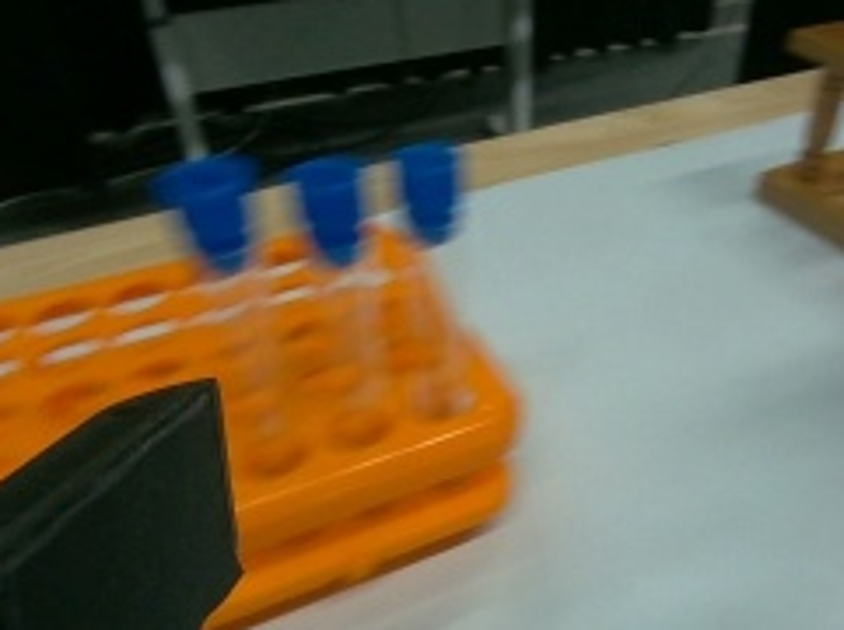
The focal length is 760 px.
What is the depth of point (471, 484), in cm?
21.7
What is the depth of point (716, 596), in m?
0.218
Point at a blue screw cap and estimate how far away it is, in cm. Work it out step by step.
Location: (323, 180)
Opposite edges: (322, 159), (331, 263)
Size in pixels = √((331 - 322)² + (263 - 159)²) = 104 px
True size ≈ 2.2 cm
Distance from the camera = focal length · true size / size in pixels = 760 · 2.2 / 104 = 16.1 cm
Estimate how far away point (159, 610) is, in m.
0.073
